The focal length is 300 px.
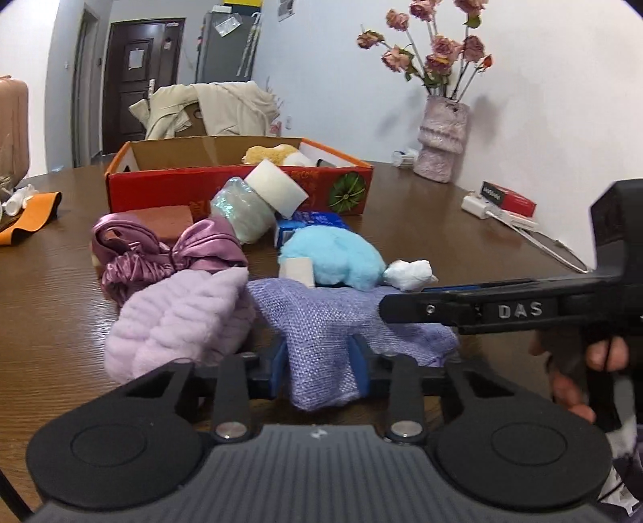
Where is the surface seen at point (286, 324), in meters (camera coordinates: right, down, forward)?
(-0.018, 0.029, 0.153)

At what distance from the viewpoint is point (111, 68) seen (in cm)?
282.7

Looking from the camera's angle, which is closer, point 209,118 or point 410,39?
point 410,39

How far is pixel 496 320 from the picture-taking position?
0.412 feet

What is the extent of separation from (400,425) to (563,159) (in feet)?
2.462

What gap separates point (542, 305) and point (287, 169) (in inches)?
11.42

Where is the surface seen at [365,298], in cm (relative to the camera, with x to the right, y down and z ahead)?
(2.8, 1.9, 19.1)

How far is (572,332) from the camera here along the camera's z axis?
0.118 m

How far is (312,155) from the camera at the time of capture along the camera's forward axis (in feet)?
1.677

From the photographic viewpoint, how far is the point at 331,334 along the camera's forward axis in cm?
15.3

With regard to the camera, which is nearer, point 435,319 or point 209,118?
point 435,319

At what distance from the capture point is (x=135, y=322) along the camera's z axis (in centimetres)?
13.1

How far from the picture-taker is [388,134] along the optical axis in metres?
1.035

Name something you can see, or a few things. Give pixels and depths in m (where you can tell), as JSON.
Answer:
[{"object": "white crumpled wad", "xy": [409, 273], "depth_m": 0.225}, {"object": "purple knit cloth", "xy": [321, 322], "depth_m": 0.153}, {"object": "white foam block", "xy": [277, 186], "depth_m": 0.269}, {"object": "worktop", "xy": [60, 306]}, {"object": "wrapped roll", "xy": [241, 213], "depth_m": 0.263}, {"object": "yellow plush", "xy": [268, 153]}]

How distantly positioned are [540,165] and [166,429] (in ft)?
2.650

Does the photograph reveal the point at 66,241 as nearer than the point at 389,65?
Yes

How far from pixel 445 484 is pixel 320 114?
65.20 inches

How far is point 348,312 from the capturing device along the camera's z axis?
0.548 feet
